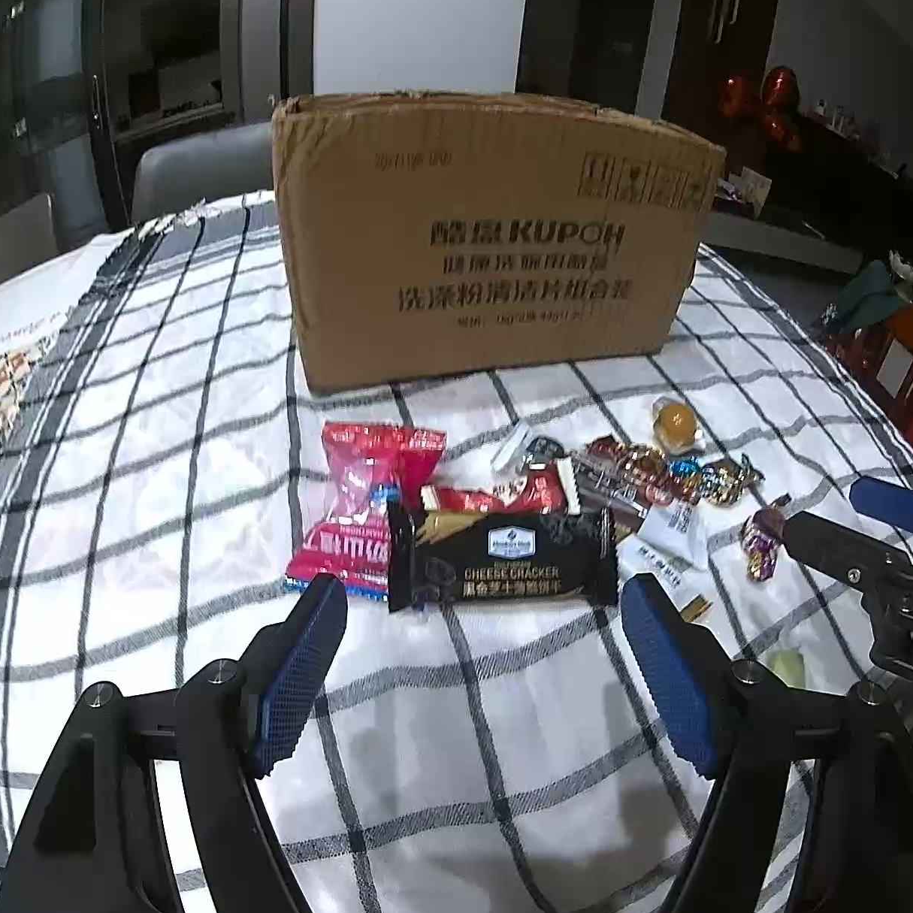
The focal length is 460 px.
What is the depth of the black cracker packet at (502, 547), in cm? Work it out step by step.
Real span ≈ 3.3 cm
Edges: (502, 513), (502, 600)
Span in the image = 600 - 513 = 87 px
Distance from the camera = focal length * real span / span in the image = 460 * 3.3 / 87 = 17.4 cm
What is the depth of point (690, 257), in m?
0.241
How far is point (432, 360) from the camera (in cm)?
25.1
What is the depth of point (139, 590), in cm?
16.0
